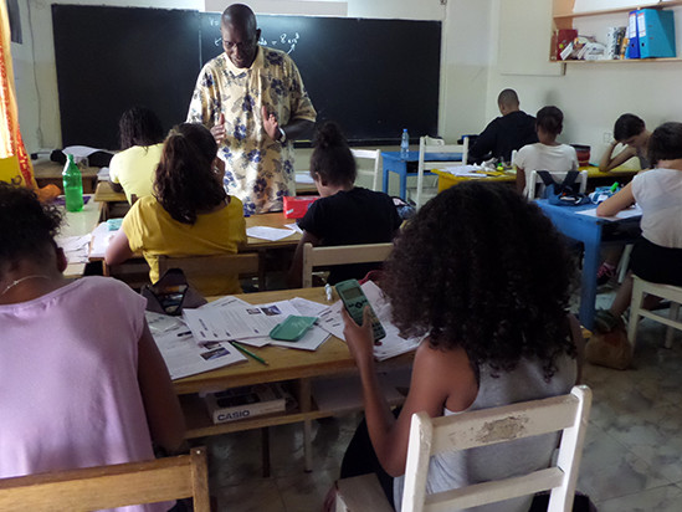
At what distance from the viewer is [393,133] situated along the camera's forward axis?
6141mm

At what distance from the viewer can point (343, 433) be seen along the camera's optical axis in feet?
8.25

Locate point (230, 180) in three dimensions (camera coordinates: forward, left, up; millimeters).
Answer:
(3505, 603, 410)

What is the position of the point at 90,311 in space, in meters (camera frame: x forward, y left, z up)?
(1.08, 0.42, -0.09)

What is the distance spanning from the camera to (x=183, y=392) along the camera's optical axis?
1.44 m

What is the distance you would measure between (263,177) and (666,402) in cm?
222

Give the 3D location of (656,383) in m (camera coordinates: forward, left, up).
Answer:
(2.97, -1.45, -0.59)

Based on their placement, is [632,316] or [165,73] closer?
[632,316]

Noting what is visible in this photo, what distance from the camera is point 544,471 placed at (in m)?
1.18

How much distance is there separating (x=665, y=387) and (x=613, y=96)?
301cm

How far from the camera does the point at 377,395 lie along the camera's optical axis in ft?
4.45

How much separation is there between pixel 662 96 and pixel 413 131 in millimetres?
2208

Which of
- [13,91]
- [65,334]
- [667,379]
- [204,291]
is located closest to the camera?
[65,334]

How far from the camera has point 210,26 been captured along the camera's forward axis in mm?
5291

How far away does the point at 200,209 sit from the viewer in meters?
2.29

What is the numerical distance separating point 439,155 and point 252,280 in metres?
2.37

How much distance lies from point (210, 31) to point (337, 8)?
3.74 feet

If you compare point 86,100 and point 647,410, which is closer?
point 647,410

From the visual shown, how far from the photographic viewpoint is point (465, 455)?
1204mm

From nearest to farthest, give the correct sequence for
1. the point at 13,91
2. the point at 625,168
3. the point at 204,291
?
the point at 204,291 < the point at 13,91 < the point at 625,168

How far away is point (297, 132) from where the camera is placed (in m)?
3.42

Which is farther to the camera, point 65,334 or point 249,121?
point 249,121

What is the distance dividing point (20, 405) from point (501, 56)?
233 inches
